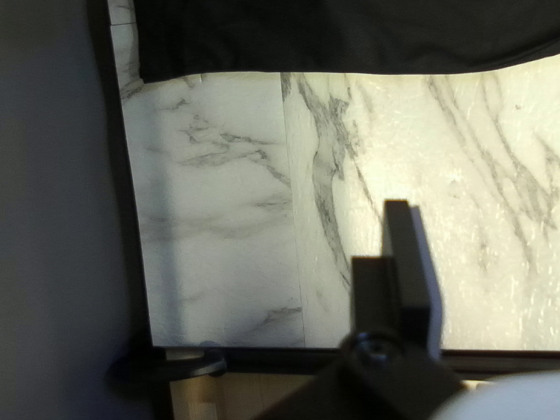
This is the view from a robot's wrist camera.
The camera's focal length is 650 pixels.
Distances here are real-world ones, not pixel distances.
the point at (424,380) / the point at (479,230) distance: 47.5 cm
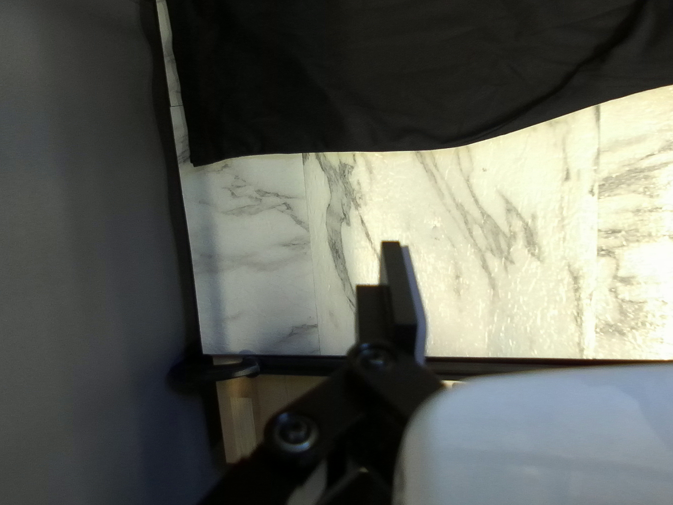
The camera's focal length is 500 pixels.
the point at (358,193) / the point at (8,56) distance: 34.4 cm
